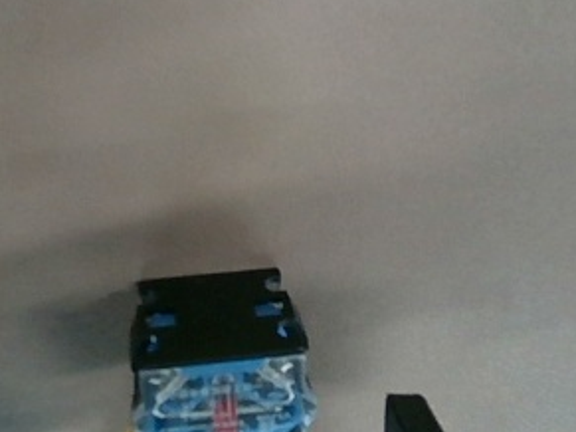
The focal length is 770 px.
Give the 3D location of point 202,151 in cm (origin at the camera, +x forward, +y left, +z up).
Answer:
(15.6, 1.8, 1.3)

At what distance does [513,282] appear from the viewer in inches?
7.54

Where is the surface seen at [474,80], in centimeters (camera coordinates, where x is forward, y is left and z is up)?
(15.9, -3.8, 2.8)

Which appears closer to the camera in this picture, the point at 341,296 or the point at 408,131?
the point at 408,131

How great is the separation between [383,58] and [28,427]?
0.399 ft

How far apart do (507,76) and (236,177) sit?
6.0cm

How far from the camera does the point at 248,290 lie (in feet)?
0.556

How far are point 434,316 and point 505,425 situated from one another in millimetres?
47

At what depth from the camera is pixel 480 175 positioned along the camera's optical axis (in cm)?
17.3

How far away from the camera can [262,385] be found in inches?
6.15

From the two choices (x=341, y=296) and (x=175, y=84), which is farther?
(x=341, y=296)

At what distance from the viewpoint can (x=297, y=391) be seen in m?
0.160

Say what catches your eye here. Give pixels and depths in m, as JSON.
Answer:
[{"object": "orange-capped button", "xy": [222, 403], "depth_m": 0.156}]

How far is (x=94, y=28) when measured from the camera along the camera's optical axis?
0.137 meters

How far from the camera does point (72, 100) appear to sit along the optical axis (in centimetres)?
14.4

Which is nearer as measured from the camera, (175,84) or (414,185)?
(175,84)

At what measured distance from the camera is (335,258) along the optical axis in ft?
0.584

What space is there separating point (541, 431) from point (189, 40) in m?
0.149
